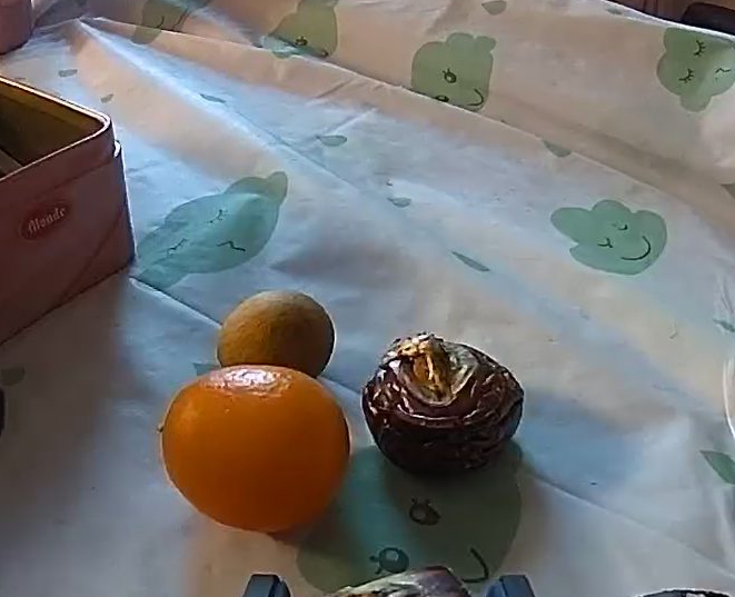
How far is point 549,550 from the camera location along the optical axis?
0.141 metres

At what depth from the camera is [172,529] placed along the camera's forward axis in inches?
5.49

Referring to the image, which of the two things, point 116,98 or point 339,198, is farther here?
point 116,98

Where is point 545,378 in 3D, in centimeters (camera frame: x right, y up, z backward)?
(4.9, -2.1, -18.3)

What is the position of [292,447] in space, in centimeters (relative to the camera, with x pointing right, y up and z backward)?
(-1.4, -2.9, -12.9)

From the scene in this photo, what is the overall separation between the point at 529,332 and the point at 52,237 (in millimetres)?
143

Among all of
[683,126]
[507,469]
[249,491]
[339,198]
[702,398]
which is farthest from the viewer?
[683,126]

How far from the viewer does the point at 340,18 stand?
1.177 feet

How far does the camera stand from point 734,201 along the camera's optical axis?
27.4 centimetres

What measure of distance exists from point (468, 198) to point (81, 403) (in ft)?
0.535

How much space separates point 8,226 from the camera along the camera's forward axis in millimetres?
173

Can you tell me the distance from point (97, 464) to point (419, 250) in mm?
120

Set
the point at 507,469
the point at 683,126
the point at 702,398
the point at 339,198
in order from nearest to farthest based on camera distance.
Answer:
the point at 507,469 → the point at 702,398 → the point at 339,198 → the point at 683,126

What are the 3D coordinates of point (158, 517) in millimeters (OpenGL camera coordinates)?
(-47, -48, -142)

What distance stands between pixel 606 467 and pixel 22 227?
0.562 feet

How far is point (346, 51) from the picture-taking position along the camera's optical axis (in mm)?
357

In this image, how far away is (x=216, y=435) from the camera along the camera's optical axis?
131mm

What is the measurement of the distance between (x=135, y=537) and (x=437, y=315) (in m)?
0.107

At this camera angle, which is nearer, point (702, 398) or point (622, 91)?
point (702, 398)

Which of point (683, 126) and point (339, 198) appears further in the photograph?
point (683, 126)

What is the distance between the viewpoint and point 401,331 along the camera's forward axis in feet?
0.640

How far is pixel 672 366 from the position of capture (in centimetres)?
19.2

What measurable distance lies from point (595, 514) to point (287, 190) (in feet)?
0.503
